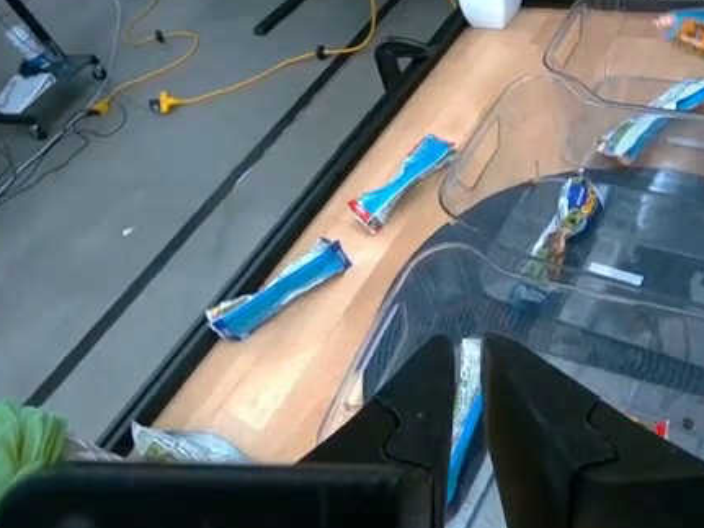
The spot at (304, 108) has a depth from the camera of 240.7 cm.
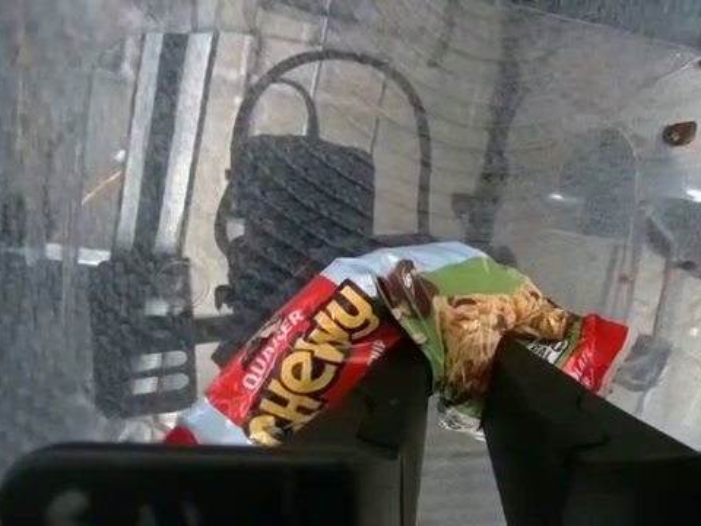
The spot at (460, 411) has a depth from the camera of 8.8 cm.
